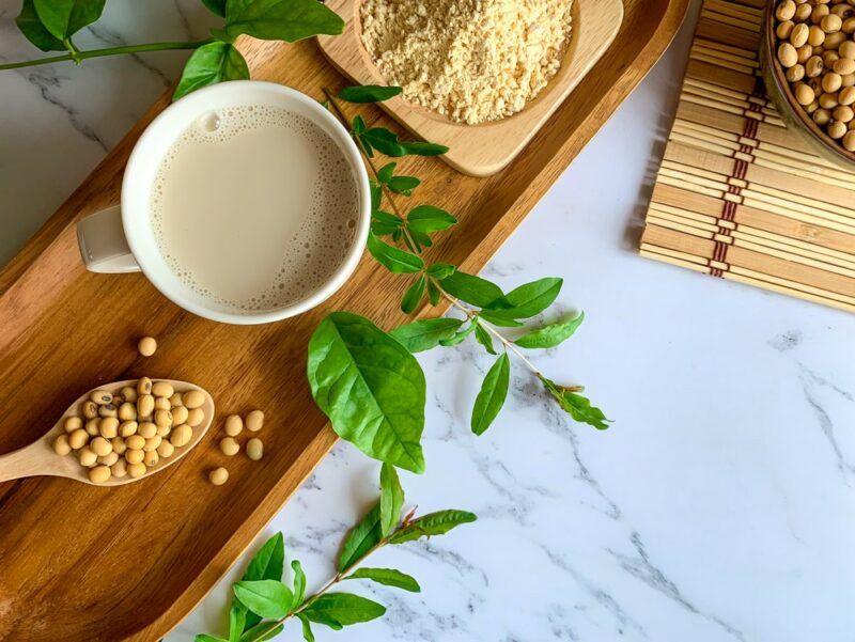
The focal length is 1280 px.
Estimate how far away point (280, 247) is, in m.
0.494
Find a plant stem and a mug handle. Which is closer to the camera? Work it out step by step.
Plant stem: at (410, 239), depth ≈ 53.5 cm
Mug handle: at (105, 243), depth ≈ 48.1 cm
Depths: 48.1 < 53.5
Closer: mug handle
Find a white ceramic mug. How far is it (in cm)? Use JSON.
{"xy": [133, 215], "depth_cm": 48.0}
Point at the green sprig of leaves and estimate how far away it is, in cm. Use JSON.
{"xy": [431, 332], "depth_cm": 52.1}
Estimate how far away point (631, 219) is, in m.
0.577
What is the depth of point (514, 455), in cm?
58.0
